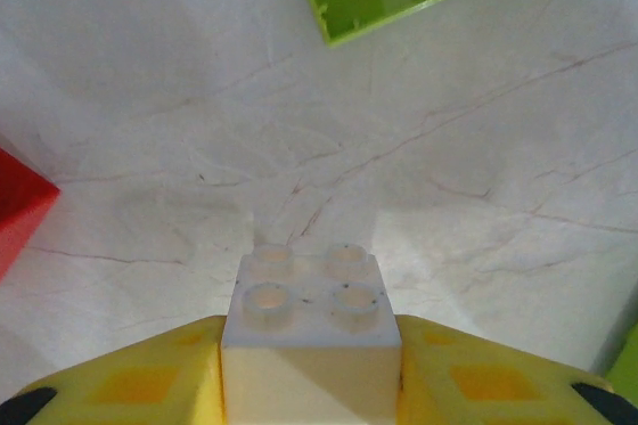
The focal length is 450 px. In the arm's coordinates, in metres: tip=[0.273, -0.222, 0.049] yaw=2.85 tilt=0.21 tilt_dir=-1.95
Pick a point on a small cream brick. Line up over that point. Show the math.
Small cream brick: at (312, 351)
Where the gripper would land: (310, 340)
Gap right in the image ~ 0.000 m
Gap up in the image ~ 0.007 m, after correcting for the viewing angle (in raw pixels, the point is below the landing spot)
Image right, in the arm's axes = (cos(yaw), sin(yaw)) = (cos(2.85), sin(2.85)) = (-0.958, 0.287)
Image up, in the arm's axes = (-sin(yaw), cos(yaw)) = (-0.287, -0.958)
Move = gap right * image right + gap up * image up = 0.000 * (-0.958, 0.287) + 0.007 * (-0.287, -0.958) = (-0.002, -0.007) m
New position = tip + move = (0.273, -0.222) + (-0.002, -0.007) = (0.271, -0.229) m
Distance to move = sqrt((-0.002)**2 + (-0.007)**2) = 0.007 m
Lined up to begin with (within 0.02 m)? 0.007 < 0.02, so yes
